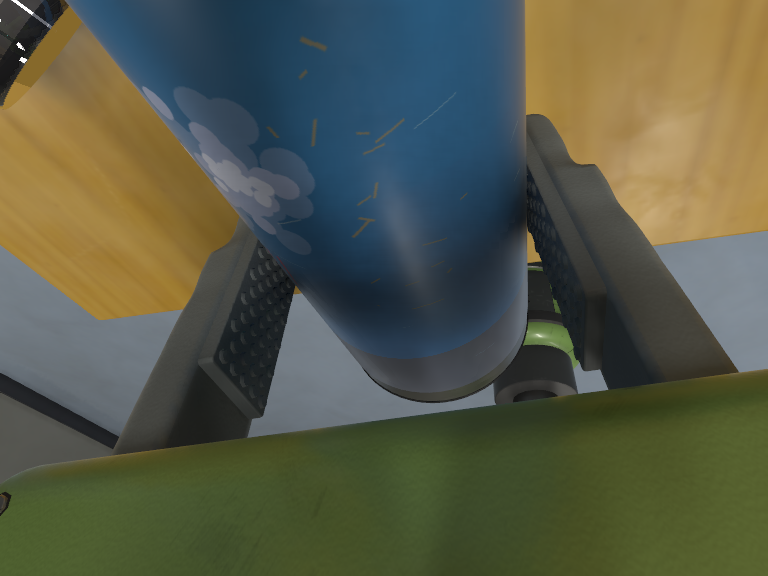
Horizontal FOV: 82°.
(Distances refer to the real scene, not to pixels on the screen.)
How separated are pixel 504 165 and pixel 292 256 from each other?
0.148ft

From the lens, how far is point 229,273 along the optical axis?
0.10m

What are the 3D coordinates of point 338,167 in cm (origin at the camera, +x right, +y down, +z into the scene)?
(-0.7, -1.8, 6.6)

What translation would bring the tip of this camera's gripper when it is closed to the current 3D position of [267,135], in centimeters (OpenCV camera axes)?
(-2.0, 1.6, -8.0)

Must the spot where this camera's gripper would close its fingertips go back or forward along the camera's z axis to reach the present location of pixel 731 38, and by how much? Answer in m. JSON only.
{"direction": "forward", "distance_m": 0.033}

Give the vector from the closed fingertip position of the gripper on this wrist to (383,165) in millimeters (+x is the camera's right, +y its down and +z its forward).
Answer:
(-4, 18, -75)

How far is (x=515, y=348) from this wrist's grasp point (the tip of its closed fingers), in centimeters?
7.1

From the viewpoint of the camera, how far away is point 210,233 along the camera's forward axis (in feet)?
0.93

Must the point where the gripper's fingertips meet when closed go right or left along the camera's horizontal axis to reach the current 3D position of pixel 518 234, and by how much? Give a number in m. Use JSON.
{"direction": "right", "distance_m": 0.028}

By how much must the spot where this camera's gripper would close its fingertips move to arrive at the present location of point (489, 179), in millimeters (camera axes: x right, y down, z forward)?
(15, 17, -60)

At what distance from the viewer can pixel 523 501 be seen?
0.04m

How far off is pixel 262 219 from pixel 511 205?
5.1 cm

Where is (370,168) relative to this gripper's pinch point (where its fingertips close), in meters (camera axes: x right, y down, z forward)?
(-0.006, 0.019, -0.075)

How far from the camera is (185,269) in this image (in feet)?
1.03

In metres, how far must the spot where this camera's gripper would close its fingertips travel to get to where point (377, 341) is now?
0.06

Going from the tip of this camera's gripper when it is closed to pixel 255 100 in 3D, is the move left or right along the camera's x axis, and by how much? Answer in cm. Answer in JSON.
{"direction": "left", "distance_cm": 2.1}

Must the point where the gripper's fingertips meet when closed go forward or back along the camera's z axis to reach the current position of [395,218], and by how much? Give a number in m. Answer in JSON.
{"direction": "back", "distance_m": 0.065}

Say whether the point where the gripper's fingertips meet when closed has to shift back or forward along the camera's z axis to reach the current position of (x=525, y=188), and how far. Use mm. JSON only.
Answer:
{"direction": "back", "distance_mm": 38}

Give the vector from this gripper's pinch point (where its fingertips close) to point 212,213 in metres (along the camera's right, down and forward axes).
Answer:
(-0.109, -0.009, 0.129)

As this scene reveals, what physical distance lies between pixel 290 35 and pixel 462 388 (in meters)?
0.12
